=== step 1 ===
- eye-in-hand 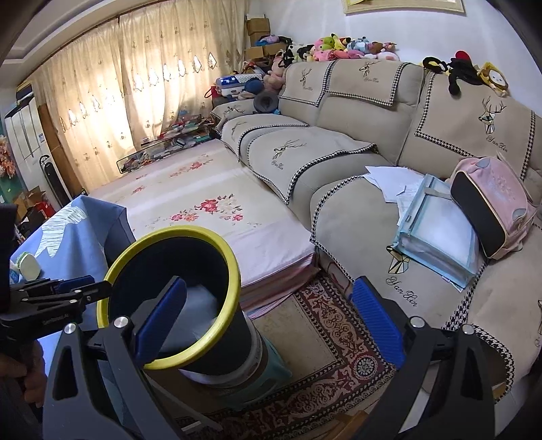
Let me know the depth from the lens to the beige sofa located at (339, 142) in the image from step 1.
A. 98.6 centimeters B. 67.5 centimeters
A

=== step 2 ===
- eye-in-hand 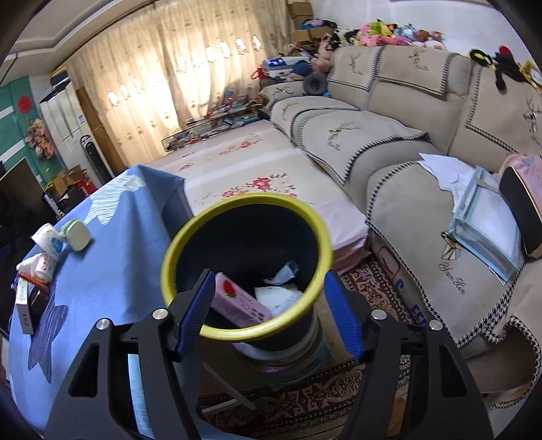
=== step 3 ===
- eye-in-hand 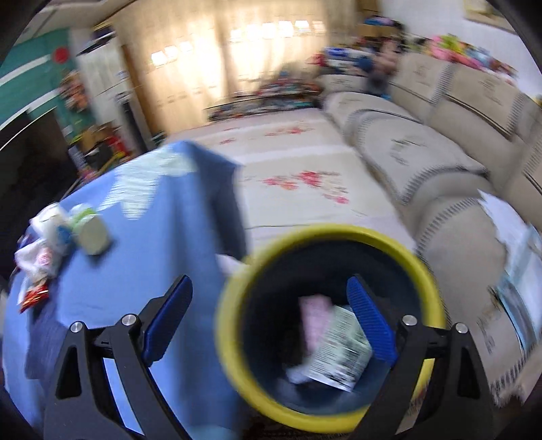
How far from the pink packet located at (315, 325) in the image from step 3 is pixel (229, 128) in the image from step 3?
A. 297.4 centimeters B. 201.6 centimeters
B

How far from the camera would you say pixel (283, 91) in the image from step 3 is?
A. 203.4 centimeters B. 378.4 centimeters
A

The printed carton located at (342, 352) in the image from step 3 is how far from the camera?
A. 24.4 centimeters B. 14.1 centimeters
A

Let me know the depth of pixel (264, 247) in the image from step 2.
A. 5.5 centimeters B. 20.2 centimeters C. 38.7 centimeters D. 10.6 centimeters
C

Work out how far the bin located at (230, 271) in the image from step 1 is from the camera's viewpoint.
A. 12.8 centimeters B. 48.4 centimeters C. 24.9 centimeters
C

